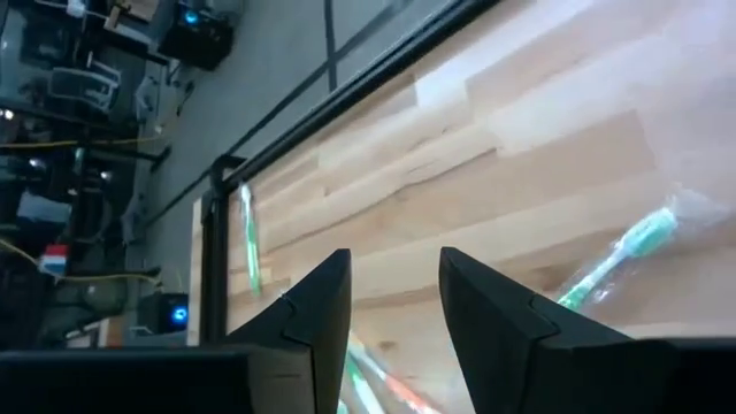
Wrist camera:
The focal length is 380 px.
Relative to the gripper, the black frame rail located at (409, 53) is on the right.
Seen from the wrist camera, the black frame rail located at (409, 53) sits off the gripper axis vertically, at 6.6 cm up.
The side of the gripper that the toothbrush located at (648, 235) is on is the right.
Counting only the direction the gripper points, the black frame rail located at (409, 53) is ahead of the jaw tips by 32.0 cm.
The toothbrush located at (648, 235) lies ahead of the gripper tips, along the gripper axis, by 10.7 cm.
